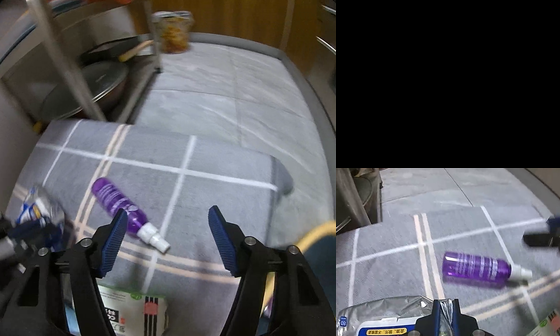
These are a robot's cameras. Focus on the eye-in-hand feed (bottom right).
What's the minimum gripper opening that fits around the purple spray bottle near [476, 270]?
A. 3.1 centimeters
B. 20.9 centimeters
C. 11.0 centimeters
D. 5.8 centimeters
A.

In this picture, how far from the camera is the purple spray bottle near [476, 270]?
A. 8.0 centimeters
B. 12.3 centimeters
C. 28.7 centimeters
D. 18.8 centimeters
D.

